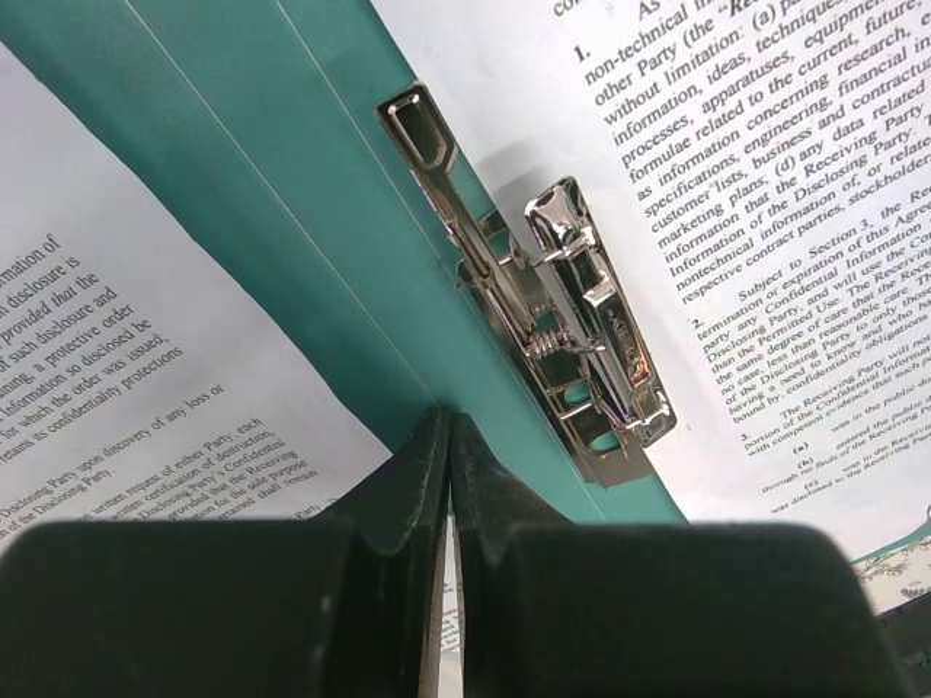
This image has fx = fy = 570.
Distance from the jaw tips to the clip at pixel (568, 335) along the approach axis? 1.7 cm
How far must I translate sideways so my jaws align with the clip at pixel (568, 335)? right 3.1 cm
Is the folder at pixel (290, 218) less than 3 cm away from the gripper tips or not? nope
